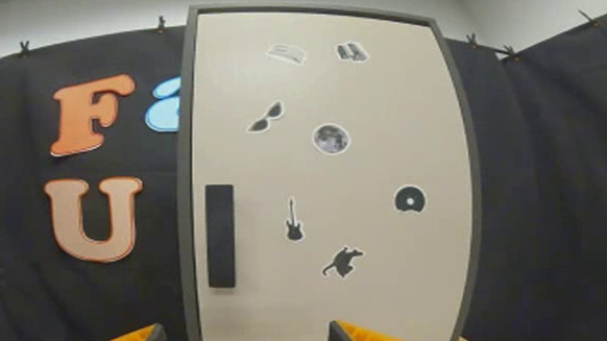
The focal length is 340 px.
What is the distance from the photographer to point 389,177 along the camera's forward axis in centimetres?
43.8

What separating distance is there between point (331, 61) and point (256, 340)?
17.65 inches

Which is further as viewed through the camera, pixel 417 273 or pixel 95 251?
pixel 95 251

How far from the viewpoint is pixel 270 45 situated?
445 mm

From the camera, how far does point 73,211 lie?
2.714ft

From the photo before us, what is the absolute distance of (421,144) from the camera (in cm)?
45.2

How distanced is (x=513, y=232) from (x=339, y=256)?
3.216 ft

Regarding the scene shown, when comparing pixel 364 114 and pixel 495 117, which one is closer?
pixel 364 114

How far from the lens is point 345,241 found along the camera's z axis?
1.373ft

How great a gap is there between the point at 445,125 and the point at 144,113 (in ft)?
2.76

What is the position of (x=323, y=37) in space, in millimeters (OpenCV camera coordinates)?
(38, -224, 460)

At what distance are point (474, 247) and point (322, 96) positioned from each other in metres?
0.33

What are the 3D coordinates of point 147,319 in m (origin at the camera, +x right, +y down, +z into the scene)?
(-0.458, 0.512, 0.832)

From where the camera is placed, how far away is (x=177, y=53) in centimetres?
99.9

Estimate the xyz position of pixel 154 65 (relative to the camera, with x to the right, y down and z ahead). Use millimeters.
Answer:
(-467, -406, 967)

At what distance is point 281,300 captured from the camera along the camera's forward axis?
0.40m

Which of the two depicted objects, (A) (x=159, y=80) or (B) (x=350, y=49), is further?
(A) (x=159, y=80)

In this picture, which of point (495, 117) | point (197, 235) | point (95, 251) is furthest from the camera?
point (495, 117)

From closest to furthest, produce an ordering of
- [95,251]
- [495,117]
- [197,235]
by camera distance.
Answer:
[197,235] < [95,251] < [495,117]

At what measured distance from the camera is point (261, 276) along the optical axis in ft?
1.30

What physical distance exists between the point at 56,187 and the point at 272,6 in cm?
87.4

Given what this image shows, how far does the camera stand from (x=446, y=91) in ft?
1.55

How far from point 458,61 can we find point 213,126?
1.20 m
